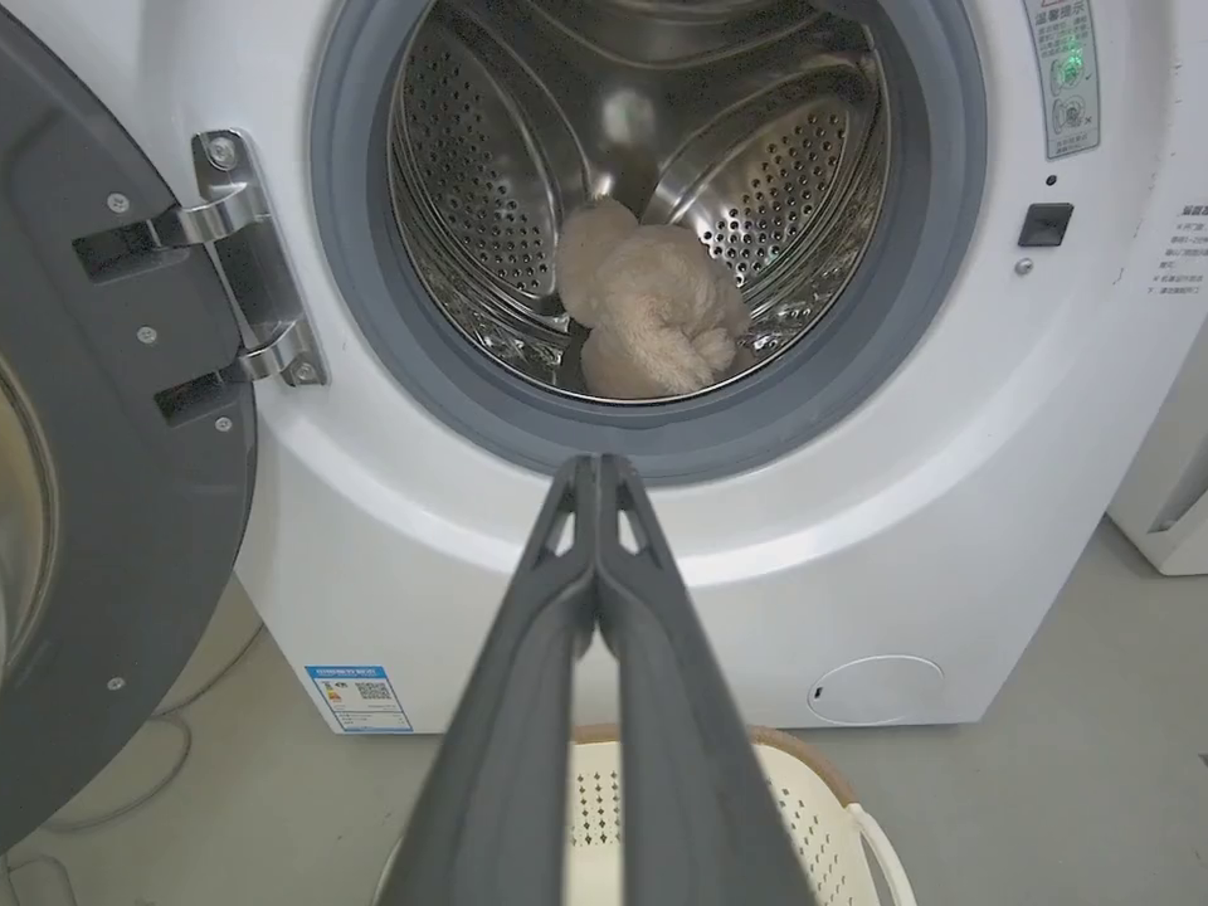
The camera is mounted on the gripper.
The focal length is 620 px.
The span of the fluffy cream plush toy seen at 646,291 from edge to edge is 13.7 centimetres.
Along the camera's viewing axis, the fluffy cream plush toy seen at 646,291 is 46.0 centimetres out.
